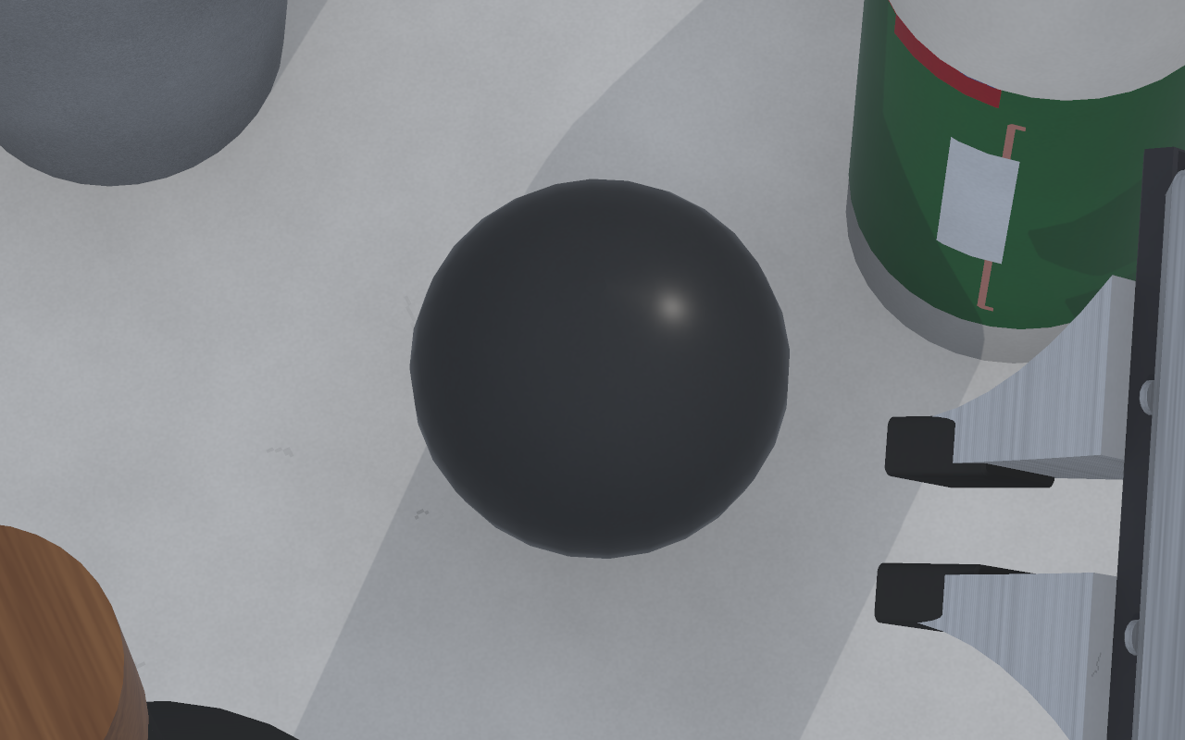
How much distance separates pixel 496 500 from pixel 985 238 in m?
0.096

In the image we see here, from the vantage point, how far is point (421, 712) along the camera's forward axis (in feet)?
2.140

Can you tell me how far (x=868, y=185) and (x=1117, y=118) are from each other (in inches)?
2.78

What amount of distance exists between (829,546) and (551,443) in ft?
0.242

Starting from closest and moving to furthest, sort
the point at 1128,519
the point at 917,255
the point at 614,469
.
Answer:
the point at 1128,519 < the point at 614,469 < the point at 917,255

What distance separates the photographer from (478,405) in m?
0.617

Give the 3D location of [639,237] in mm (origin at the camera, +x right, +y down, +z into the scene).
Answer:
(8, -22, 619)

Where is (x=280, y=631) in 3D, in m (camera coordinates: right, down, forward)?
(-0.056, 0.047, 0.659)

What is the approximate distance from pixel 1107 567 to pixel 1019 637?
137 millimetres

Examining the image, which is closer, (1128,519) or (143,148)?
(1128,519)

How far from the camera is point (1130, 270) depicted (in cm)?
65.6

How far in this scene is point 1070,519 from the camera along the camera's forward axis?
2.181ft

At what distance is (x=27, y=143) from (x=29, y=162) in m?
0.014

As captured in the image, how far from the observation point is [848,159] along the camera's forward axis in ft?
2.286

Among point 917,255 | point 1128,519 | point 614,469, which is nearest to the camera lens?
point 1128,519

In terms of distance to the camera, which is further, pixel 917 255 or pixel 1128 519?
pixel 917 255

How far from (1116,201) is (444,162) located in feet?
0.458

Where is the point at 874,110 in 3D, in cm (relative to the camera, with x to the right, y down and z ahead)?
(4.9, -4.5, 63.1)

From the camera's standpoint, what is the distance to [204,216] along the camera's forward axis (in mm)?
695

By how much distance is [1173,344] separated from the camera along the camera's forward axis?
511 millimetres

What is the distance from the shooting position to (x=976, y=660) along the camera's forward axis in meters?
0.654

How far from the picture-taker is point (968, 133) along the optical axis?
0.605 m

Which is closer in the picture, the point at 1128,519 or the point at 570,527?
the point at 1128,519
